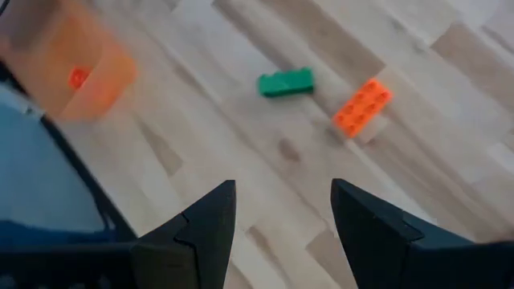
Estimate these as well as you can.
Question: To check whether a tray fits between them, you run a ruler from the red block at (363, 106) toward the green block at (285, 83). Which way in the picture does it point, left or right?
Answer: left

Question: In the horizontal range covered by the green block at (285, 83) and the red block at (363, 106), is the green block at (285, 83) at the left or right end?
Answer: left

